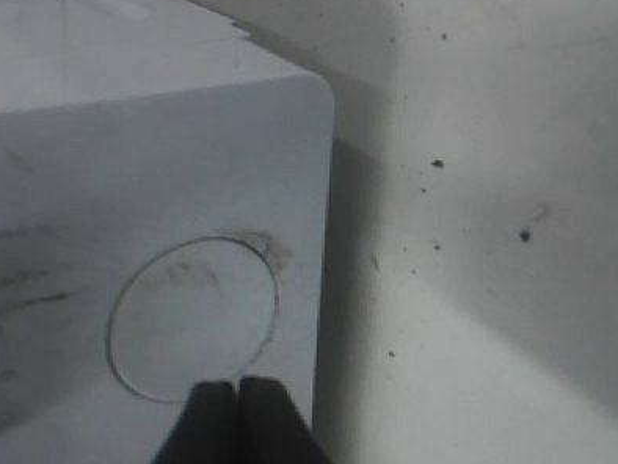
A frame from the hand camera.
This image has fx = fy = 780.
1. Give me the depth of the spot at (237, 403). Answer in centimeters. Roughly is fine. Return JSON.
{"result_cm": 11}
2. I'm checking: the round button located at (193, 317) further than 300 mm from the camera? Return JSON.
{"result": false}
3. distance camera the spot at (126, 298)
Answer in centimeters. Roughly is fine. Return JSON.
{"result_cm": 14}
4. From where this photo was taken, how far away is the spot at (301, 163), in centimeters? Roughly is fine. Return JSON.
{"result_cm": 15}
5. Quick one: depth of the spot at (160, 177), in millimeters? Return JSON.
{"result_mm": 136}
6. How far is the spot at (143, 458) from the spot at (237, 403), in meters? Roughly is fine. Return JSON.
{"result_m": 0.06}
